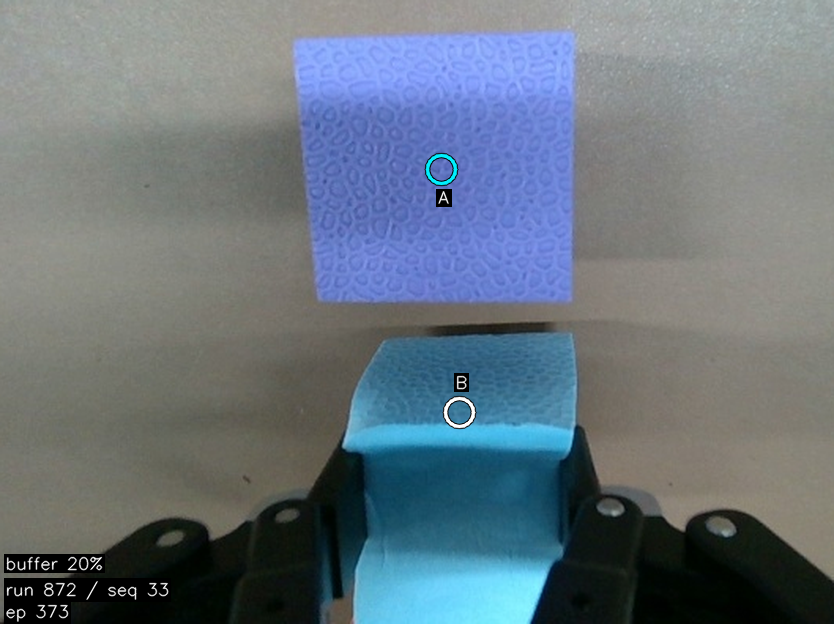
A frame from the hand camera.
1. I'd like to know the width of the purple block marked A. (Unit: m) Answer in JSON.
{"value_m": 0.058}
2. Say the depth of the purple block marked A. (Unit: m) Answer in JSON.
{"value_m": 0.131}
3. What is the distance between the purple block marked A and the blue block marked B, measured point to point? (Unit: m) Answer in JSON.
{"value_m": 0.056}
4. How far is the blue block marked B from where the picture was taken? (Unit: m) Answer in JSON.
{"value_m": 0.141}
